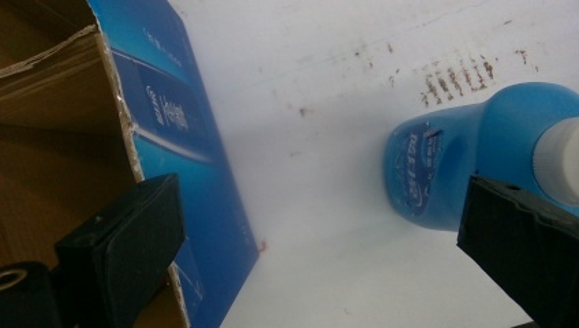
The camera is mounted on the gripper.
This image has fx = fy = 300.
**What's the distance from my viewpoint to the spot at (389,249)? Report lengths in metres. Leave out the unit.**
0.283

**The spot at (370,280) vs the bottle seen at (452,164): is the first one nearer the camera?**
No

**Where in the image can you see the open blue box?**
(170,130)

